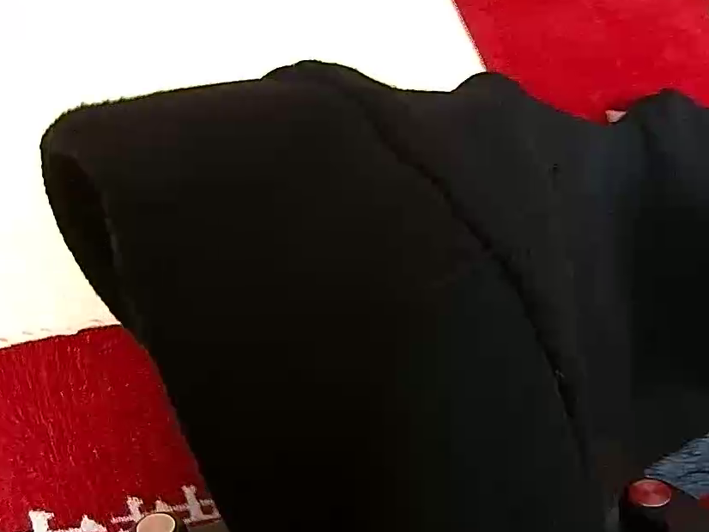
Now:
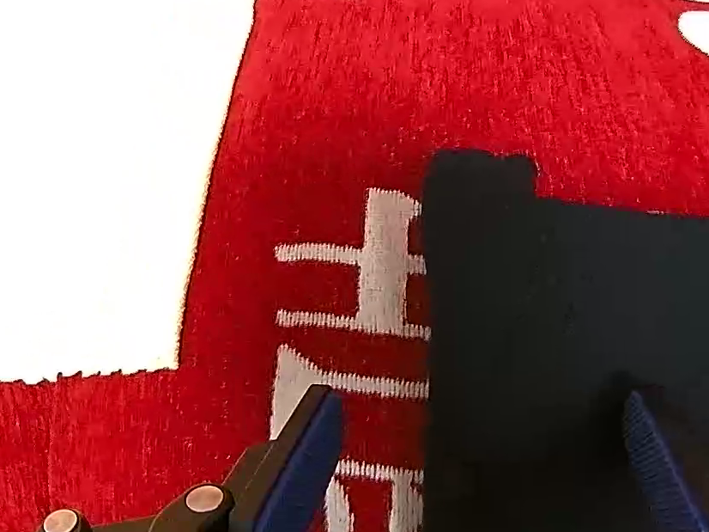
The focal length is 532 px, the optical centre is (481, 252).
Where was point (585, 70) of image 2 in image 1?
[683, 44]
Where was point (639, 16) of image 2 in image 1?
[691, 9]
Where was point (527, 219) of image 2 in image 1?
out of view
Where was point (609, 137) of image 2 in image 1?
out of view
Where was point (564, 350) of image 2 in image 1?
out of view
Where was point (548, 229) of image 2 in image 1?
out of view
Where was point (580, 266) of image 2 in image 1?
out of view
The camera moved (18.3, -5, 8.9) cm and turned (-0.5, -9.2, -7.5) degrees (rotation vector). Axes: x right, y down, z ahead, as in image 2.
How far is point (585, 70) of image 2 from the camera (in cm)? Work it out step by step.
In image 1: (683, 44)
Lens distortion: too large to triangulate
Estimated depth ≈ 25.0 cm
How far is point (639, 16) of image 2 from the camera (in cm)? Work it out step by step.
In image 1: (691, 9)
Lens distortion: too large to triangulate
Estimated depth ≈ 27.9 cm
